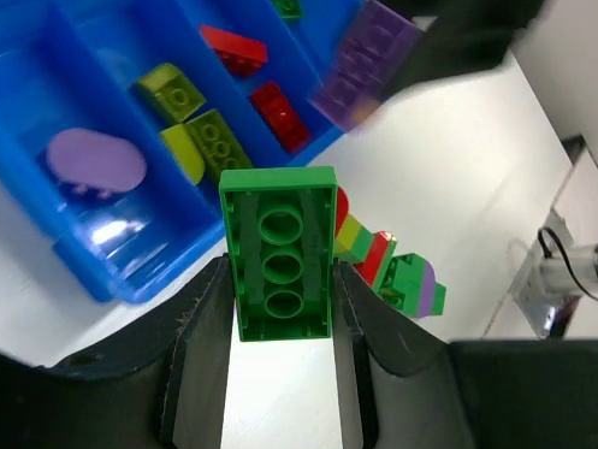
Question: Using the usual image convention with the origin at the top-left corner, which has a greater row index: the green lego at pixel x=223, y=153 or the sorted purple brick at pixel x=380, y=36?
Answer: the green lego

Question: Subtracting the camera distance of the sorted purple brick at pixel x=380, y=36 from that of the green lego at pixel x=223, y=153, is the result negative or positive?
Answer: positive

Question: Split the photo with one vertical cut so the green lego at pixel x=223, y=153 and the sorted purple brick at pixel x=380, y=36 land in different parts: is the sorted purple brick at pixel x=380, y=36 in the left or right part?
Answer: right

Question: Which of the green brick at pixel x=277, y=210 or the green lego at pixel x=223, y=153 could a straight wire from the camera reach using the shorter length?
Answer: the green brick

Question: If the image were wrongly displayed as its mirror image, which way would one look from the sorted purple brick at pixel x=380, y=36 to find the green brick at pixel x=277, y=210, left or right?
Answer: right

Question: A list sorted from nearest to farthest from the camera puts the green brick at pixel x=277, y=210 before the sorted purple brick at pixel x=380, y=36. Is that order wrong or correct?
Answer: correct

